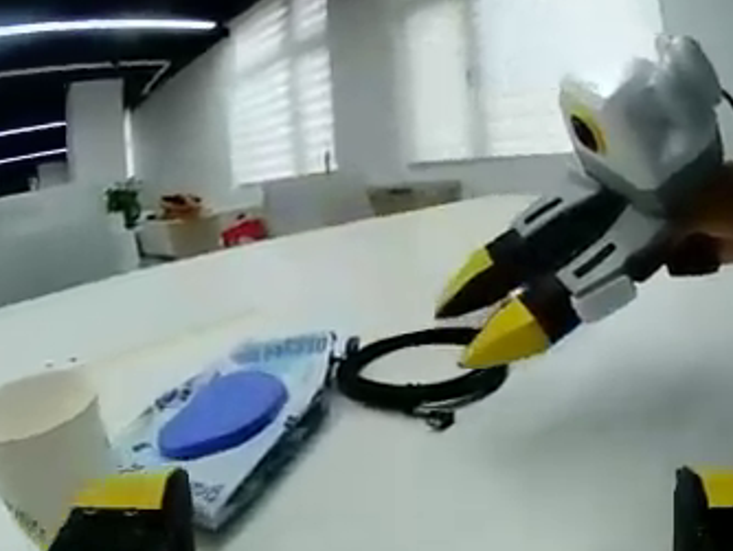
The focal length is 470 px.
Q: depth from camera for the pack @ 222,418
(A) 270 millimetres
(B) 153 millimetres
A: A
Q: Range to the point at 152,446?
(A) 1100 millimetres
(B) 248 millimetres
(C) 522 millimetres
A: B
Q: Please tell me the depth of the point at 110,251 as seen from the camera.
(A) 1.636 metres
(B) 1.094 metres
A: B
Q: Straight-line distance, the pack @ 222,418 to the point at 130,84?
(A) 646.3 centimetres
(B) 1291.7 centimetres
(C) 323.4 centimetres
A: A
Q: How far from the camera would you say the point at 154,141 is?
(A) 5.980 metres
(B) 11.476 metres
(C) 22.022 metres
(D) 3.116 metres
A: A
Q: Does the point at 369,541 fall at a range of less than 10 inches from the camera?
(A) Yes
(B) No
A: A
